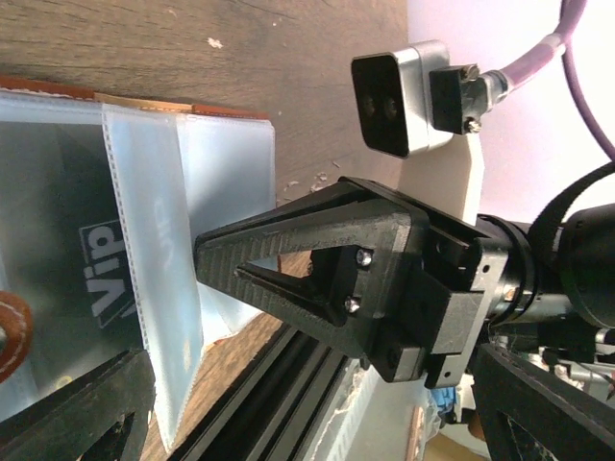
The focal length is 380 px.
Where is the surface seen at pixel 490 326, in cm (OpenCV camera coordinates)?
(9.0, 4.7, 18.9)

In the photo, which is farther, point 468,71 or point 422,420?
point 422,420

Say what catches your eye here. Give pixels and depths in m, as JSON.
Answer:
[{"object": "black rail", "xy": [278, 384], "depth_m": 0.235}]

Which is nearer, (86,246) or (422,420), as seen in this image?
(86,246)

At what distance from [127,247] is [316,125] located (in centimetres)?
20.3

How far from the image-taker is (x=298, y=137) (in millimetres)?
245

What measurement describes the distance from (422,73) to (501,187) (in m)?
0.56

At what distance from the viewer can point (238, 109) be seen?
0.612 feet

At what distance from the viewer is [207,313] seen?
0.510ft

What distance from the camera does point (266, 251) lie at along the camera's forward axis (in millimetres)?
142

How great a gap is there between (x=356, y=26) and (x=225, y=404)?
0.33 m

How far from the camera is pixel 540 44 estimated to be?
14.5 centimetres

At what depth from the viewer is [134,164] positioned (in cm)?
9.3

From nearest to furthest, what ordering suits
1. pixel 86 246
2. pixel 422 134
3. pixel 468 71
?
1. pixel 86 246
2. pixel 468 71
3. pixel 422 134

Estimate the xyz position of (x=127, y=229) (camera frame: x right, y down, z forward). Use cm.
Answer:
(-4.4, -0.1, 9.0)

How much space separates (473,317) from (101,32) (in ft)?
0.52

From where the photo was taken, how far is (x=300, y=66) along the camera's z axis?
9.67 inches

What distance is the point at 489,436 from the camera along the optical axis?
0.09m
